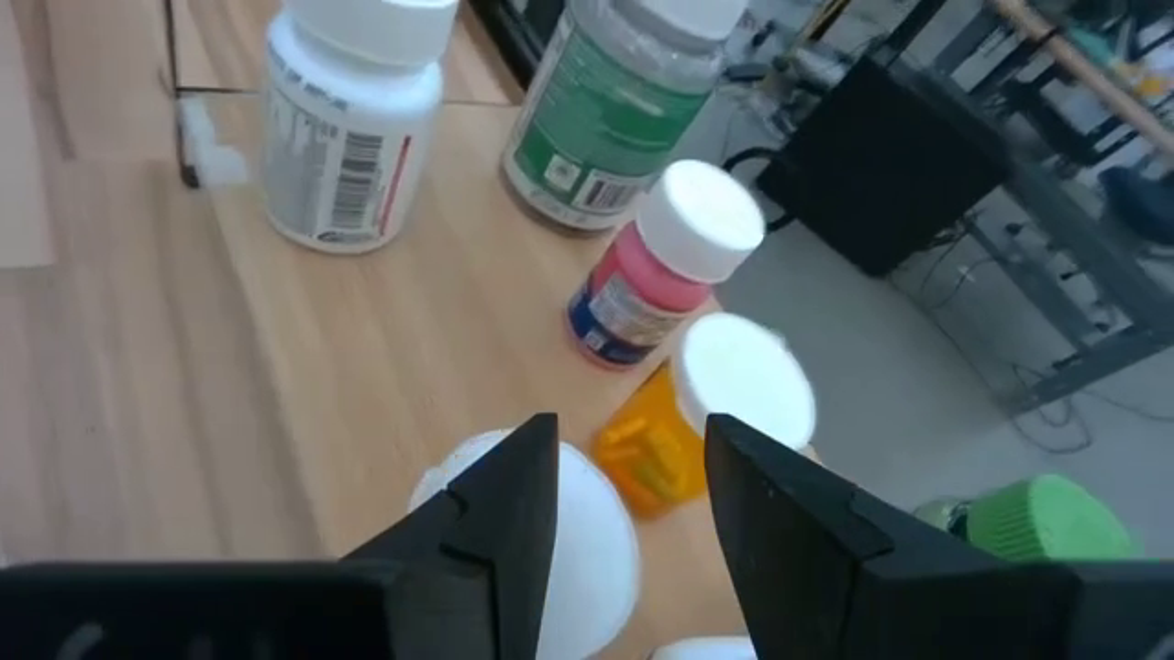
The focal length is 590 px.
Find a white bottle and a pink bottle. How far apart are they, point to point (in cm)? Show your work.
White bottle: at (356, 48), depth ≈ 15.1 cm
Pink bottle: at (679, 250), depth ≈ 18.1 cm
Difference across the image ≈ 10.0 cm
Depth difference = 18.1 − 15.1 = 3.0 cm
Straight-line distance = √(difference across the image² + depth difference²) = √(10.0² + 3.0²) = 10.4 cm
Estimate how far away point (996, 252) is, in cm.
236.4
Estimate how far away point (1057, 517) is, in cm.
13.8
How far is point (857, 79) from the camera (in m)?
1.77
